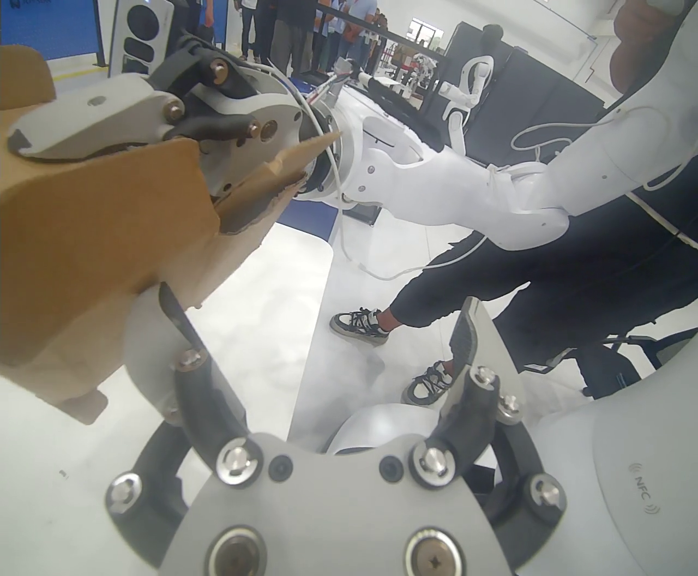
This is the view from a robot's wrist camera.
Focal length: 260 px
The scene depth at the point at [265, 78] is 13 centimetres.
Comparing the point at [426, 239] and the point at [133, 211], the smaller distance from the camera belongs to the point at [133, 211].
Between the point at [307, 378] and the point at [553, 97], the one that lies farther from the camera is the point at [553, 97].
Depth-wise, the point at [466, 49] exceeds the point at [134, 256] by 258 centimetres.
The actual distance between the point at [553, 97] and the point at [466, 49] is close to 162 centimetres.
A string stretched from the point at [307, 378] to the point at [134, 256] would measure 109 centimetres.
